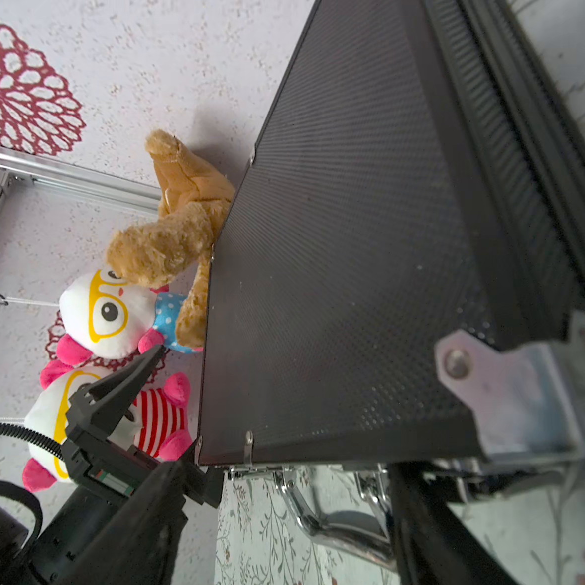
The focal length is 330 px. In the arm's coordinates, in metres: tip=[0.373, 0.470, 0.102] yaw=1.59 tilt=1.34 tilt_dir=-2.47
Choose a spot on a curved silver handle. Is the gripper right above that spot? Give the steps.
Curved silver handle: pixel (357, 538)
Going straight down, the gripper lands at: (333, 482)
Error right in the picture ~ -0.079 m, after correcting for the viewing angle (in raw pixels, the point is right of the landing spot)
Error up in the picture ~ -0.029 m
Picture right, in the arm's axes = (cos(yaw), sin(yaw)) = (cos(1.59), sin(1.59)) = (-0.019, 1.000)
Picture up, in the arm's axes = (-sin(yaw), cos(yaw)) = (-1.000, -0.019)
Move = error right * picture right + error up * picture up = -0.079 * (-0.019, 1.000) + (-0.029) * (-1.000, -0.019) = (0.031, -0.078) m
New position = tip + move = (0.373, 0.470) + (0.031, -0.078) = (0.404, 0.392) m
Distance to move = sqrt(0.031**2 + (-0.078)**2) = 0.084 m
Lined up (within 0.02 m)? 0.084 >= 0.02, so no
